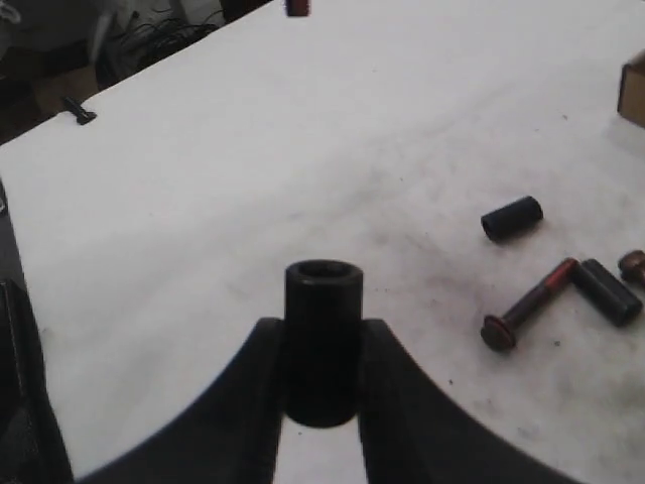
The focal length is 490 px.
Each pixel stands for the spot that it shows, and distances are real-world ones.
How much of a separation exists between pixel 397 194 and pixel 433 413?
306 mm

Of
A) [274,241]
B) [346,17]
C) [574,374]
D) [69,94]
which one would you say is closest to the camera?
[574,374]

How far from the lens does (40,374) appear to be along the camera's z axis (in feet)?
1.118

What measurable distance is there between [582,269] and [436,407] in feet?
0.777

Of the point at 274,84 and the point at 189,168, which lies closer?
the point at 189,168

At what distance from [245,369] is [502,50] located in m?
0.461

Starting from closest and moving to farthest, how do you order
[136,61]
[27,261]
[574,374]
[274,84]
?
[574,374] → [27,261] → [274,84] → [136,61]

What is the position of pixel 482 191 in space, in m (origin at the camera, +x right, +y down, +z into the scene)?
(0.114, -0.021, 0.357)

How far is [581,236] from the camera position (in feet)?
1.018

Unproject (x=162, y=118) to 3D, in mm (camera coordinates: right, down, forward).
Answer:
(-180, -113, 556)

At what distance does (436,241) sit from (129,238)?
0.257 meters

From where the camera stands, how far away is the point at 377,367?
0.309 ft

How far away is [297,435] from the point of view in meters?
0.269

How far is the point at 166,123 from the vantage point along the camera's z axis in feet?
1.792

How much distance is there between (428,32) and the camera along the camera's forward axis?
1.742 ft

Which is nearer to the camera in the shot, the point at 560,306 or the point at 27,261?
the point at 560,306

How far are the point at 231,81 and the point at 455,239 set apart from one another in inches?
14.03

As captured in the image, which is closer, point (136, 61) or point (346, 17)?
point (346, 17)

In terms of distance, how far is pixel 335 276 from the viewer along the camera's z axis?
11.3 centimetres

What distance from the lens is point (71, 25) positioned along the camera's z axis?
1919 millimetres

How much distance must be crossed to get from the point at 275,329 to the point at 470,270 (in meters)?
0.229

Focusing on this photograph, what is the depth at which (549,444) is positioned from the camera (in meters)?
0.236

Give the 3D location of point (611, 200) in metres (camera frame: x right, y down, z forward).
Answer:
(0.186, -0.013, 0.324)
